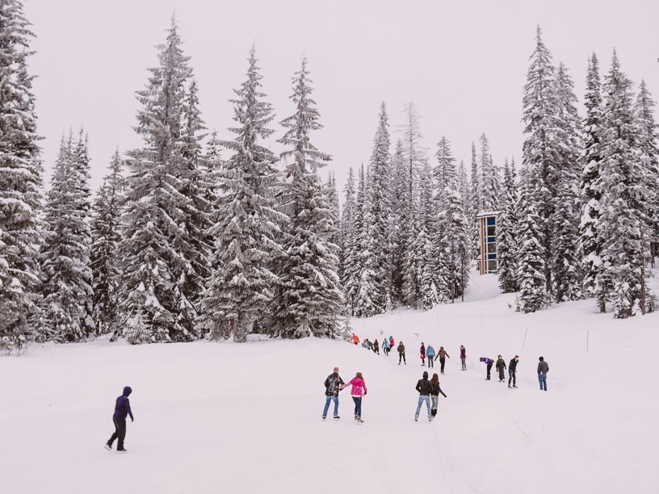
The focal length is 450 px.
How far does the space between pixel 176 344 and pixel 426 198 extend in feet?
146

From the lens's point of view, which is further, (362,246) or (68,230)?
(362,246)

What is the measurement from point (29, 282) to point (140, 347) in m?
5.39

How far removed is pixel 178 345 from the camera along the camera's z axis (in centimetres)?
2178

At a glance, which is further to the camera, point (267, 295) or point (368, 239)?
point (368, 239)

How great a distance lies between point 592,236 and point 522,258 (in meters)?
10.0

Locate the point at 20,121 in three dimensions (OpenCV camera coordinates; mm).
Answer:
(-12715, -5169, 18279)

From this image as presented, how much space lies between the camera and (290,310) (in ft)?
79.9

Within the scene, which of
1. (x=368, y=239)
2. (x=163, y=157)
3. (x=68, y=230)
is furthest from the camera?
(x=368, y=239)

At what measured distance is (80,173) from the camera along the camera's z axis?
31.6 meters

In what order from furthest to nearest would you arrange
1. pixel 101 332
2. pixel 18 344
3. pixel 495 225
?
pixel 495 225, pixel 101 332, pixel 18 344

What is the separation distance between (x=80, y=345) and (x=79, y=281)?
6.03 m

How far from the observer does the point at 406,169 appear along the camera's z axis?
73332 mm

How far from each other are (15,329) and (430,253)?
1729 inches

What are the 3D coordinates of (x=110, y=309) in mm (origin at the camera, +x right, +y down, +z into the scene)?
(-17068, 4872, 34611)

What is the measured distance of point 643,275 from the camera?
27577mm

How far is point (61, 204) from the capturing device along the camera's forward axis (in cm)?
2999

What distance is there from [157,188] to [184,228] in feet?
8.53

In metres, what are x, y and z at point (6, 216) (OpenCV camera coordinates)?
(-13.13, -1.23, 18.07)

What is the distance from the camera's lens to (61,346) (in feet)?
80.0

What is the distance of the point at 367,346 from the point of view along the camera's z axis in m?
35.3

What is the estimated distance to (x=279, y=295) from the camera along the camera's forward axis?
25.3 metres

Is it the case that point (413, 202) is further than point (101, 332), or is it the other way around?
point (413, 202)
